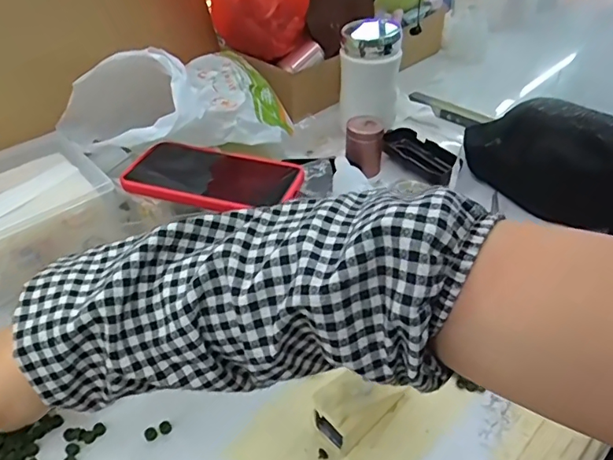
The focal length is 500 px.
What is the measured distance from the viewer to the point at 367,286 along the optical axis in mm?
241

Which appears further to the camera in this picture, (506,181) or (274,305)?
(506,181)

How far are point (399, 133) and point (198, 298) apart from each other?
47.3 cm

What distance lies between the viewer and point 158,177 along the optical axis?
1.770 feet

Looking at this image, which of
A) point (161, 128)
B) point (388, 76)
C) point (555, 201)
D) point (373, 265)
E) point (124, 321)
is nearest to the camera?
point (373, 265)

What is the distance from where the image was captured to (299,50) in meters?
0.710

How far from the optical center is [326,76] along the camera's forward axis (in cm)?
67.9

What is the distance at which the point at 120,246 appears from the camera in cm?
32.5

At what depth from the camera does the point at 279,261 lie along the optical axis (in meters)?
0.259

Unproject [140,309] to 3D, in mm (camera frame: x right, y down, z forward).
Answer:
(-95, 45, 291)

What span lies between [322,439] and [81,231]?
295 millimetres

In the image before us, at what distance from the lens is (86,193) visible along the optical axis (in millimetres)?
482

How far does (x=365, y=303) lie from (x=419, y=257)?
3.8 centimetres

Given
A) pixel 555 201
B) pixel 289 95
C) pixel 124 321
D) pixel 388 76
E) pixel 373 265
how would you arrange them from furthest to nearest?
pixel 289 95
pixel 388 76
pixel 555 201
pixel 124 321
pixel 373 265

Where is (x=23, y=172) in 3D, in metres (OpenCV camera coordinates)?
(-0.285, -0.057, 0.509)

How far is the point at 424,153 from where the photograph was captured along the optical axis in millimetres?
652

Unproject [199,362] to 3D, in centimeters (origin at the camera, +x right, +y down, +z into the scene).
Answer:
(-6.0, 7.5, 28.7)

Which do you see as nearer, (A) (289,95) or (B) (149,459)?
(B) (149,459)

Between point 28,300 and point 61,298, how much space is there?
23 millimetres

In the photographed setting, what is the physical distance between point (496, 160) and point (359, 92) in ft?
0.664

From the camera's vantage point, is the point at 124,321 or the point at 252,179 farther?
the point at 252,179

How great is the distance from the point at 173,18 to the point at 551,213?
52.4 centimetres

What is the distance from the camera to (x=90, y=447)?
376mm
